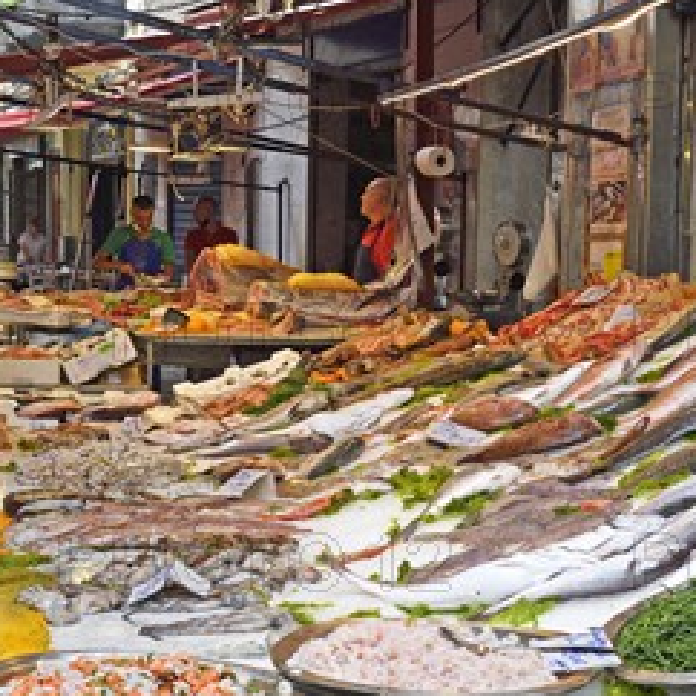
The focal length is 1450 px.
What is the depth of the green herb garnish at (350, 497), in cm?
502.0
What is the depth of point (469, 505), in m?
4.641
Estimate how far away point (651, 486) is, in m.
4.449
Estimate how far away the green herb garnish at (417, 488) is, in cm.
497.7
